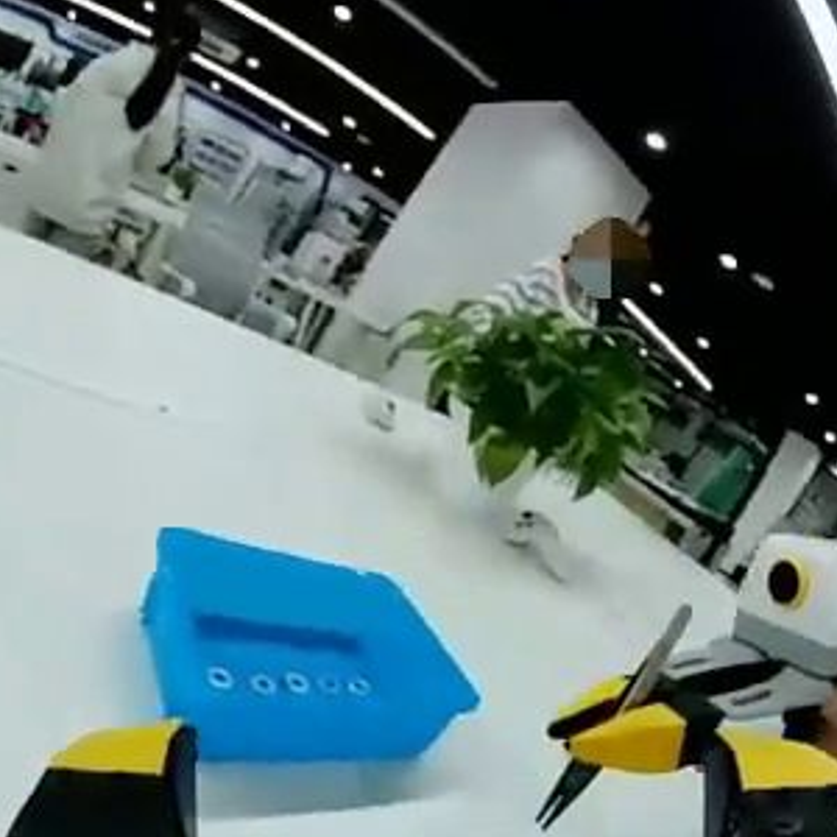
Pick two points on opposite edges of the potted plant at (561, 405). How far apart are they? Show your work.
True span ≈ 33.3 cm
Opposite edges: (431, 386), (654, 419)
Span in the image = sqrt((654 - 431)^2 + (419 - 386)^2) = 225 px
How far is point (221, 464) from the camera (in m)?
0.523
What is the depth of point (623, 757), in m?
0.217
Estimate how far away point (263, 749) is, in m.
0.238
